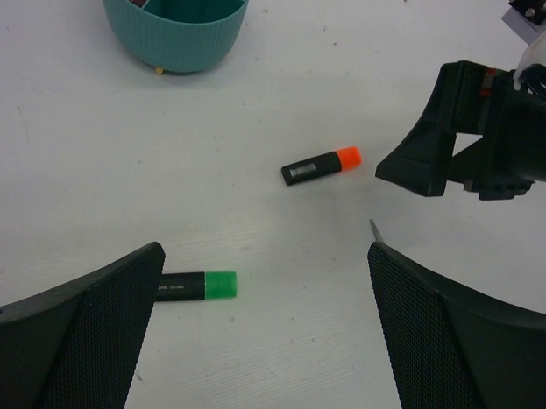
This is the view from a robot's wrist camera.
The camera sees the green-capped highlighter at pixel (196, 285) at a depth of 13 inches.
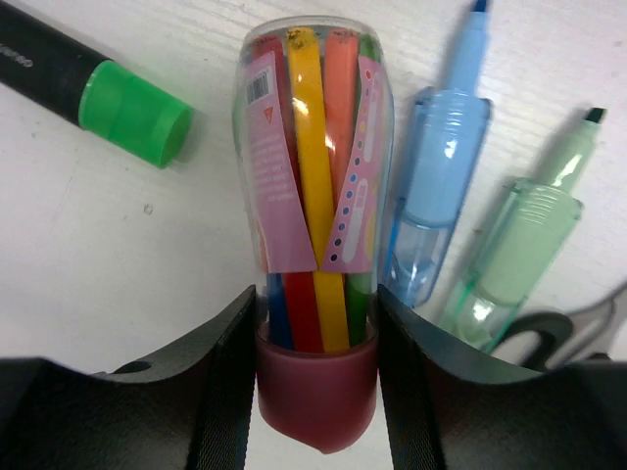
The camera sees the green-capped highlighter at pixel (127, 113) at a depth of 5 inches.
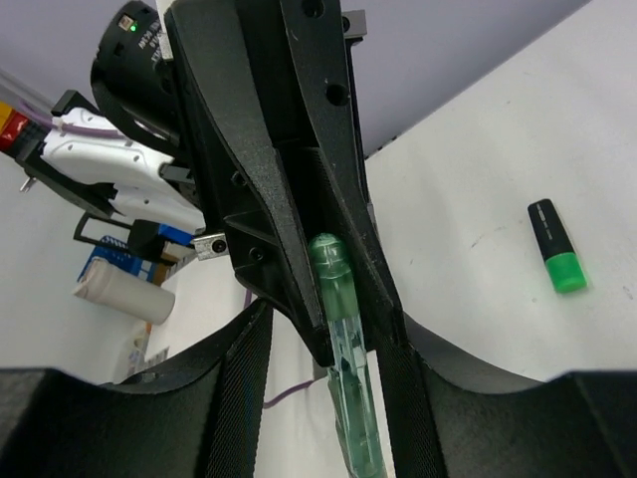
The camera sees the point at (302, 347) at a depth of 22 inches.
